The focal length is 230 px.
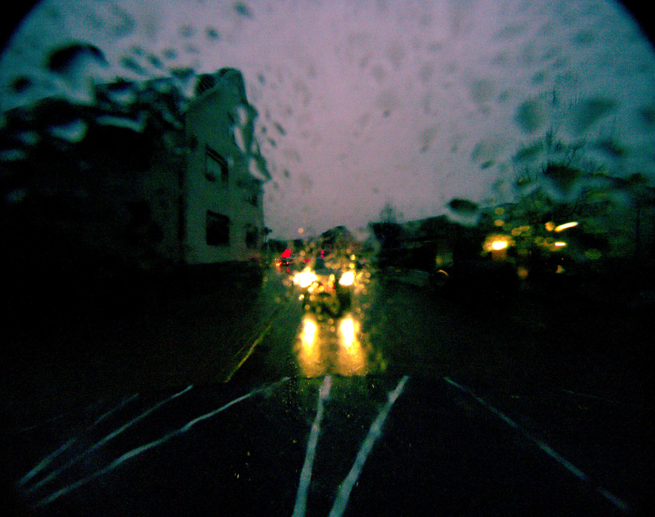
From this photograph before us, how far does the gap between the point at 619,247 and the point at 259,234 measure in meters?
28.4

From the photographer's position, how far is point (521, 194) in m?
7.17

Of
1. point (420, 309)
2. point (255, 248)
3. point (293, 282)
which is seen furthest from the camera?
point (293, 282)

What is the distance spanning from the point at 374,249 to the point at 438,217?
2746 cm

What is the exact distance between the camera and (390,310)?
7.39m

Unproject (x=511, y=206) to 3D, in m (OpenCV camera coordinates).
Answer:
(33.23, -9.85, 41.88)

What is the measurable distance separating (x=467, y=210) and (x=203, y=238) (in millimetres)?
53422

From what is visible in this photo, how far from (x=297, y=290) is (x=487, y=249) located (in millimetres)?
11516

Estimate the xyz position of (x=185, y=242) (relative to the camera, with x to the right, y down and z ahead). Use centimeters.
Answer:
(-520, -65, 833)

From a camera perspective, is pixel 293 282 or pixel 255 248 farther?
pixel 293 282

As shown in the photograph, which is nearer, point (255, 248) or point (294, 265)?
point (255, 248)

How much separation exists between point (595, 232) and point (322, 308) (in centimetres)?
2628

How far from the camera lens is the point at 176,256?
8.37m

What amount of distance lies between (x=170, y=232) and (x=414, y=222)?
2215 inches

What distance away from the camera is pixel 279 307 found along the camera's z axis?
8172 mm

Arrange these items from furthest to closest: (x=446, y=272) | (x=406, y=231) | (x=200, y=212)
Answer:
1. (x=406, y=231)
2. (x=446, y=272)
3. (x=200, y=212)

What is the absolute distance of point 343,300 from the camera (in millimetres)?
8710

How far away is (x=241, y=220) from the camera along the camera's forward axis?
12.8 metres

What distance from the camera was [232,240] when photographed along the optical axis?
1176 cm

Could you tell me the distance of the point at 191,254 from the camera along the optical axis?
858 cm

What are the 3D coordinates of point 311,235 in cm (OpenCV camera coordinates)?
(-357, -526, 4736)

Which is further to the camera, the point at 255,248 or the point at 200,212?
the point at 255,248

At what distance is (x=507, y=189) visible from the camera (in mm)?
7170
